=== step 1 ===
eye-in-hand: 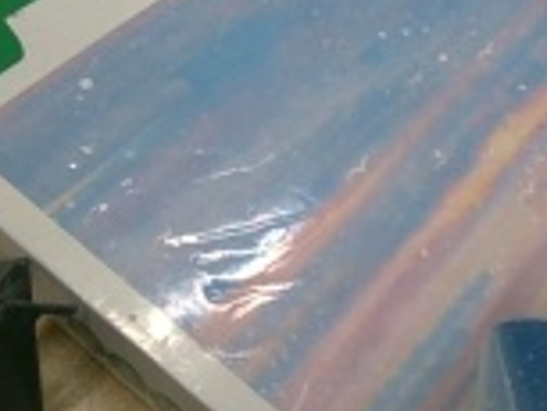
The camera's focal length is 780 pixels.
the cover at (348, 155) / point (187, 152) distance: 2.3 cm
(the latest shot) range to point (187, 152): 10.8 cm
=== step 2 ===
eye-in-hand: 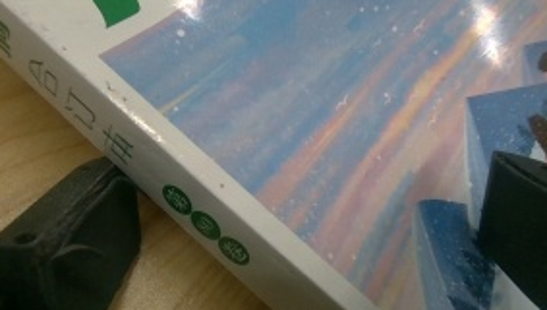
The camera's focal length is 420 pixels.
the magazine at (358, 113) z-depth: 9.8 cm
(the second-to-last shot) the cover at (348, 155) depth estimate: 11.2 cm
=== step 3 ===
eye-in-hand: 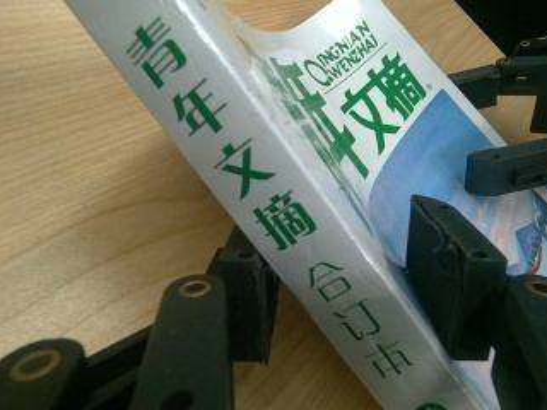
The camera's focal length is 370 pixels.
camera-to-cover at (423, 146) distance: 17.7 cm
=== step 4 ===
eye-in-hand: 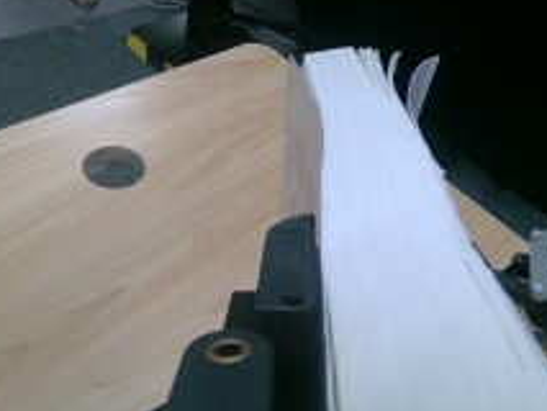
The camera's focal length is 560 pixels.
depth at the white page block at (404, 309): 7.8 cm
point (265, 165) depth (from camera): 51.2 cm
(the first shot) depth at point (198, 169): 10.6 cm
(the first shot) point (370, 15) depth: 11.9 cm
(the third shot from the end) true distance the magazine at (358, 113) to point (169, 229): 5.4 cm
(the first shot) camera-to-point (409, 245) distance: 9.8 cm
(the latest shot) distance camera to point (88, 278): 39.8 cm
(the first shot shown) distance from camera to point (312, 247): 10.3 cm
